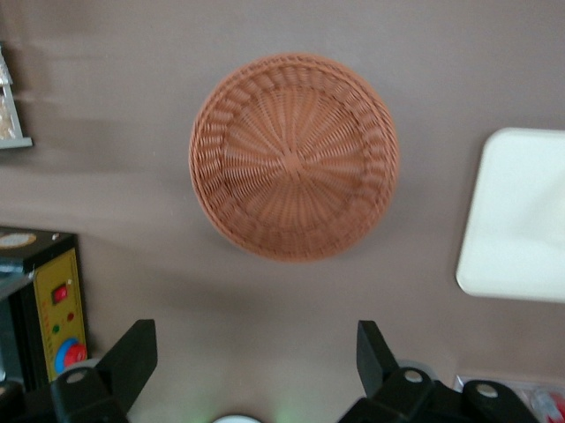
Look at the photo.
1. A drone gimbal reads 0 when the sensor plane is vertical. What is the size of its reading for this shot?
75°.
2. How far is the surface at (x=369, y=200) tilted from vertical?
37°.
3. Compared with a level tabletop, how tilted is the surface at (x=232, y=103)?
55°.
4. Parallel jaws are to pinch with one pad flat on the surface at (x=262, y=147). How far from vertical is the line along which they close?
1°.
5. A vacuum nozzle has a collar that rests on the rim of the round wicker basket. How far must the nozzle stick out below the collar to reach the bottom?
4.9cm.
